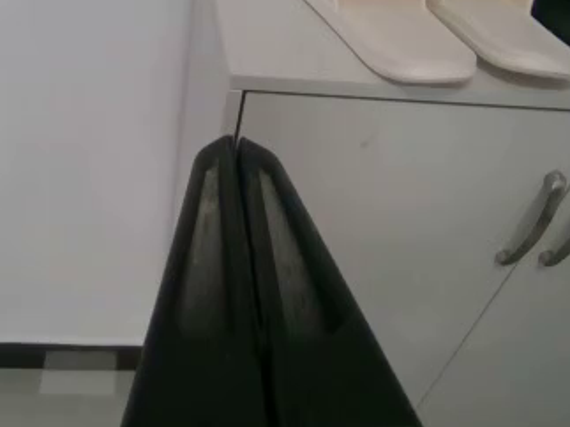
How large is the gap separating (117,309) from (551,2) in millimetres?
737

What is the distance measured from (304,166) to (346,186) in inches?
1.57

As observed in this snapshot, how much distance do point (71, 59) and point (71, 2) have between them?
67mm

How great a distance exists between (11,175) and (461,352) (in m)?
0.578

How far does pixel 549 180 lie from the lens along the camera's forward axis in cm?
46.7

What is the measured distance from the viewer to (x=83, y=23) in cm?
60.7

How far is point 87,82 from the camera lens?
2.136 ft

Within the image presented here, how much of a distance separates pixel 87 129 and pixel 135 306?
0.353 meters

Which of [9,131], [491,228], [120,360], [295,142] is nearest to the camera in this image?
[295,142]

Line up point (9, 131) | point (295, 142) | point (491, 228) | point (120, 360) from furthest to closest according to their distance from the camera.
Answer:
point (120, 360), point (9, 131), point (491, 228), point (295, 142)

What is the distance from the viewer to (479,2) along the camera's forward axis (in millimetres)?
461

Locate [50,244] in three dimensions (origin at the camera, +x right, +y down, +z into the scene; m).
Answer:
(-0.347, 0.046, 0.809)

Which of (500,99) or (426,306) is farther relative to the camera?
(426,306)

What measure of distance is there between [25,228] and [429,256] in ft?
1.838

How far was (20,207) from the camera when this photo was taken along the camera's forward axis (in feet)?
2.473

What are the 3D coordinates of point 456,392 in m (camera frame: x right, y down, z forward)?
(0.187, 0.199, 0.694)

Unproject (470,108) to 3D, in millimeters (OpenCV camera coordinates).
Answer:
(121, -71, 406)

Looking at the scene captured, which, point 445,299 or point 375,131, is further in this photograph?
point 445,299

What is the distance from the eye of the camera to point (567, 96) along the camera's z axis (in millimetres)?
420

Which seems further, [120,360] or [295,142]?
[120,360]

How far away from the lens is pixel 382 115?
0.392m

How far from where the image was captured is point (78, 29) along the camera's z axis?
2.000ft

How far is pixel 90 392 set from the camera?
3.250 ft
